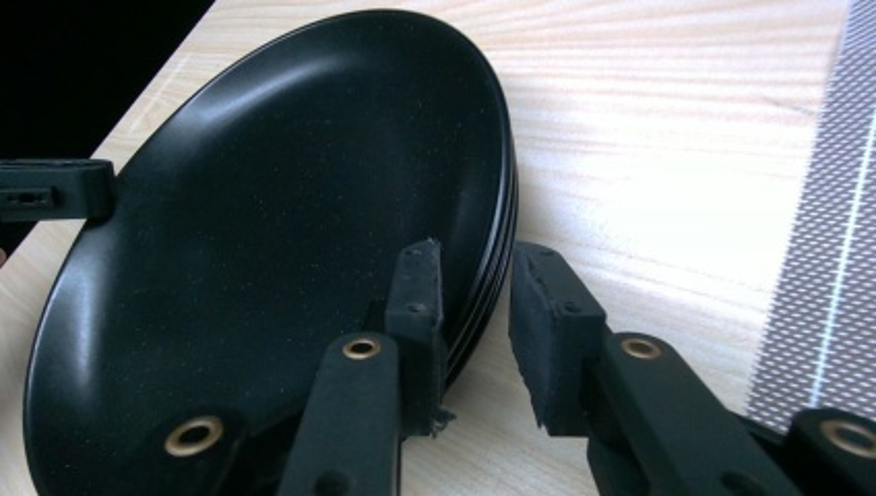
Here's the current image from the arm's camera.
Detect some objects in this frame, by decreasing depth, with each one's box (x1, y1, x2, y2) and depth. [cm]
black plate: [25, 10, 517, 494]; 21.0 cm
gray woven placemat: [748, 0, 876, 430]; 11.6 cm

